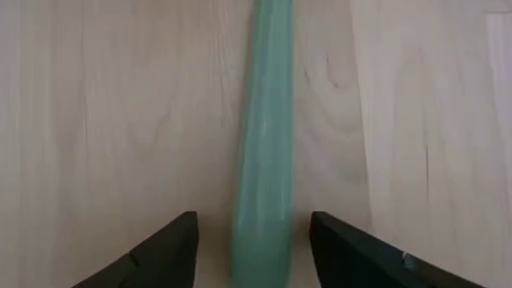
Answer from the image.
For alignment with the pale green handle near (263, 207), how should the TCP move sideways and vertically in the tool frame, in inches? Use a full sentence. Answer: Move 0.1 inches right and 0.4 inches up to align with the pale green handle.
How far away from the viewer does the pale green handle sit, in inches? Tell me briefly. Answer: Close to 3.8 inches.
